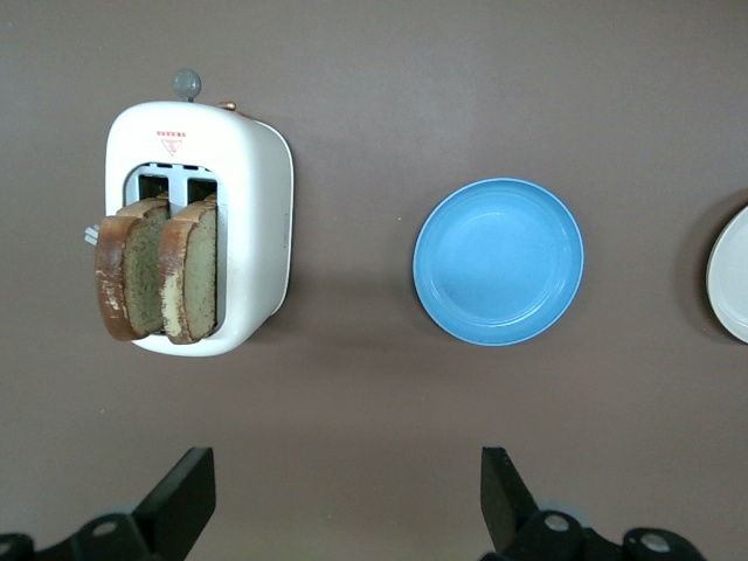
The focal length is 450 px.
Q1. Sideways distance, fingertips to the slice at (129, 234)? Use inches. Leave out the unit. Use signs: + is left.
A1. 6.7

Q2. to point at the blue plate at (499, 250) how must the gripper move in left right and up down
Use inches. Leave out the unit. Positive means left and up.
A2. [-6.1, 2.8]

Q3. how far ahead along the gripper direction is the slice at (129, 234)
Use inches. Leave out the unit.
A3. 6.7

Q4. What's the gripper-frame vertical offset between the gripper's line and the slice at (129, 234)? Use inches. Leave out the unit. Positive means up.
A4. 3.3

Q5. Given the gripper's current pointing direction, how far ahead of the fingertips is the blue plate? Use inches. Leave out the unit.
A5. 15.2

